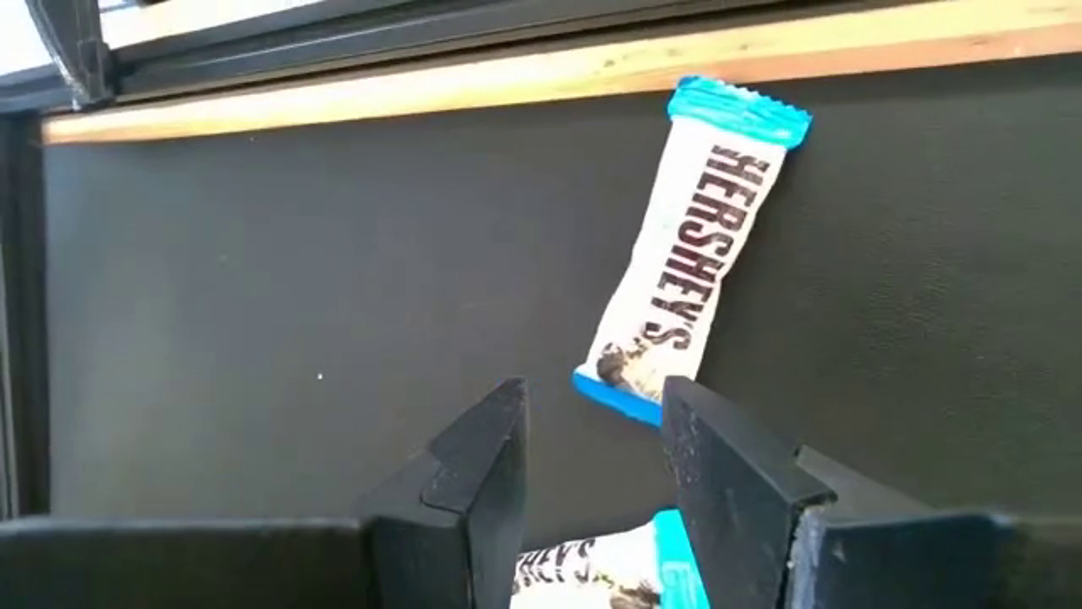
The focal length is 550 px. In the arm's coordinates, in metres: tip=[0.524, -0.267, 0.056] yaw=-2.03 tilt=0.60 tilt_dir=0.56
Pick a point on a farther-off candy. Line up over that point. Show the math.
Farther-off candy: at (687, 254)
Spot straight below the gripper: (663, 370)
Offset right in the image ~ 0.006 m
Offset up in the image ~ 0.029 m
Image right, in the arm's axes = (cos(yaw), sin(yaw)) = (cos(-2.03), sin(-2.03)) = (-0.443, -0.896)
Image up, in the arm's axes = (-sin(yaw), cos(yaw)) = (0.896, -0.443)
Move = offset right * image right + offset up * image up = 0.006 * (-0.443, -0.896) + 0.029 * (0.896, -0.443) = (0.023, -0.018) m
New position = tip + move = (0.524, -0.267) + (0.023, -0.018) = (0.547, -0.285) m
Distance to move = sqrt(0.023**2 + (-0.018)**2) = 0.029 m
Already lined up (within 0.02 m)? 0.029 >= 0.02, so no
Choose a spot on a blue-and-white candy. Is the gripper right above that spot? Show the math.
Blue-and-white candy: at (582, 559)
Spot straight below the gripper: (663, 370)
Offset right in the image ~ -0.022 m
Offset up in the image ~ -0.057 m
Image right, in the arm's axes = (cos(yaw), sin(yaw)) = (cos(-2.03), sin(-2.03)) = (-0.443, -0.896)
Image up, in the arm's axes = (-sin(yaw), cos(yaw)) = (0.896, -0.443)
Move = offset right * image right + offset up * image up = -0.022 * (-0.443, -0.896) + (-0.057) * (0.896, -0.443) = (-0.041, 0.045) m
New position = tip + move = (0.524, -0.267) + (-0.041, 0.045) = (0.483, -0.222) m
Distance to move = sqrt((-0.041)**2 + 0.045**2) = 0.061 m
Lined up (within 0.02 m)? 0.061 >= 0.02, so no
